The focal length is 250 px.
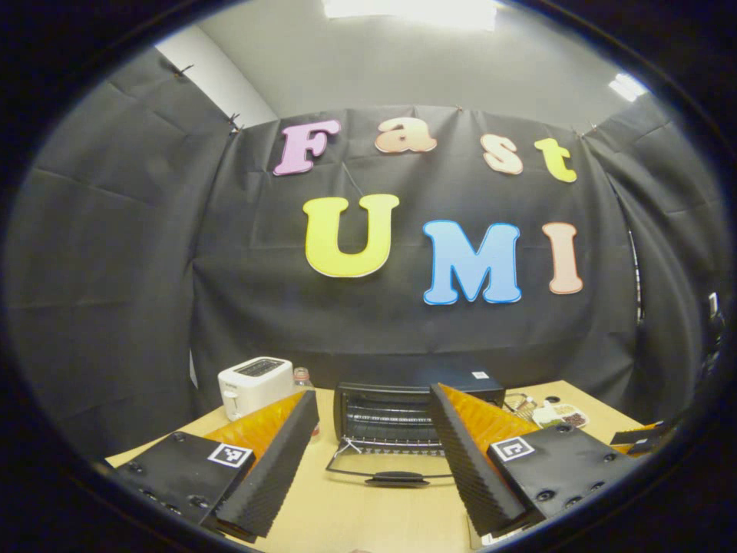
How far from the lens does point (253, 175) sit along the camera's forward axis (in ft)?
3.136

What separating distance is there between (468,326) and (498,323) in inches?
4.41

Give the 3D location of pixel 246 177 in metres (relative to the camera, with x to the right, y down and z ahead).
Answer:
(-0.567, -0.526, 0.959)

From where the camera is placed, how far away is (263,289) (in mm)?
827

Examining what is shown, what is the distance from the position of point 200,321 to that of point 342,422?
2.467 feet

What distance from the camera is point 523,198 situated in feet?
2.584

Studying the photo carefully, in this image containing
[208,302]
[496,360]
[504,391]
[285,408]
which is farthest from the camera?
[208,302]

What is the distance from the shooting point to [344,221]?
0.863 m

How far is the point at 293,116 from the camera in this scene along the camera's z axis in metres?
1.062

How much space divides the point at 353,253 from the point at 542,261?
0.703 m

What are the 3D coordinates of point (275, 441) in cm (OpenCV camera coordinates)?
(-3.9, 8.0, 7.7)

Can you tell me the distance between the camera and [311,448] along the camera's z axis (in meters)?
0.418

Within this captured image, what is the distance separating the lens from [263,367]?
22.34 inches

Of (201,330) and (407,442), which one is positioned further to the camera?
(201,330)

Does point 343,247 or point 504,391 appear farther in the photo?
point 343,247

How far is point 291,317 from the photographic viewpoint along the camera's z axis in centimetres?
81.1

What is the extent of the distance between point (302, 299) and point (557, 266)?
961mm

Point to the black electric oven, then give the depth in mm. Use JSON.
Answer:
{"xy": [403, 410], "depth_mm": 536}
